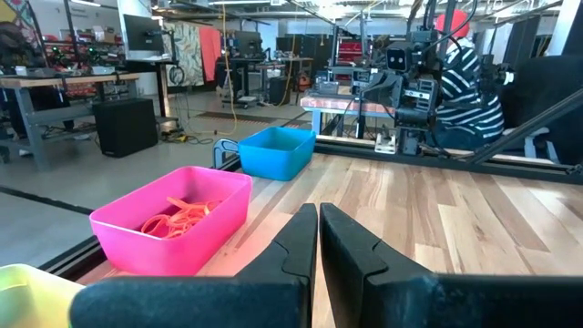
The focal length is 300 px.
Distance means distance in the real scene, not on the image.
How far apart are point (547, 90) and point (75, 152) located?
430.4 centimetres

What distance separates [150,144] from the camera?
3591mm

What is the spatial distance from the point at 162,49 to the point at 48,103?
1.612 meters

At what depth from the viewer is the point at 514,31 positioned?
183.98 inches

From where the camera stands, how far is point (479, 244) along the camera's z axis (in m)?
0.411

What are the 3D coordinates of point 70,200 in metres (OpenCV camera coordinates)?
(-1.744, 0.270, 2.284)

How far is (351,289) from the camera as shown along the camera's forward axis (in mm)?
69

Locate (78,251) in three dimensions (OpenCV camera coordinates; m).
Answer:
(-0.256, 0.101, 0.348)

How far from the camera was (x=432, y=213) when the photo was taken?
1.617 feet

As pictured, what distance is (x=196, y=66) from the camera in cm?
567.2

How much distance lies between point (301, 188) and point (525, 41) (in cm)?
567.2

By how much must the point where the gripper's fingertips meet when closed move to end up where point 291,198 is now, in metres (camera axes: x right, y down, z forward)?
(-0.013, 0.038, 0.426)

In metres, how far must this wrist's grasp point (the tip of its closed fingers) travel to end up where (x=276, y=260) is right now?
0.048

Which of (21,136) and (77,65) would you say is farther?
(77,65)

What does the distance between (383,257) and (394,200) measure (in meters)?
0.498

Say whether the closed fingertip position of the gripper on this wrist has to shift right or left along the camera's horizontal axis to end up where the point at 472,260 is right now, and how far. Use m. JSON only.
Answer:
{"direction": "right", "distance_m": 0.221}

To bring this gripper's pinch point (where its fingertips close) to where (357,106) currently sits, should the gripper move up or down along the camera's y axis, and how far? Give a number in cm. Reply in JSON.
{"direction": "up", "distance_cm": 37.5}

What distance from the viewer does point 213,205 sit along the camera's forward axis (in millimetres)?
450

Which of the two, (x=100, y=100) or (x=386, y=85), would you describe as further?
(x=100, y=100)

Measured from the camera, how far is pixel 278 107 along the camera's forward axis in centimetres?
581.3

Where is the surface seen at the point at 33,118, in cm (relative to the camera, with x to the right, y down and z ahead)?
(-239.8, -43.8, 268.9)

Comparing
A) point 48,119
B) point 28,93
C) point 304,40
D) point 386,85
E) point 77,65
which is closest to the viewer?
point 386,85

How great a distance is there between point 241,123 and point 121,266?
4.449 meters

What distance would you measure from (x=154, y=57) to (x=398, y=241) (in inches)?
169.84

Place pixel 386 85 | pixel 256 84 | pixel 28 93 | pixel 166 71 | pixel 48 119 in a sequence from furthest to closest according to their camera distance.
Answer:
pixel 256 84 → pixel 166 71 → pixel 48 119 → pixel 28 93 → pixel 386 85

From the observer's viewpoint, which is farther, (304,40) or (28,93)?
(304,40)

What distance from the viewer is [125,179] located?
106.97 inches
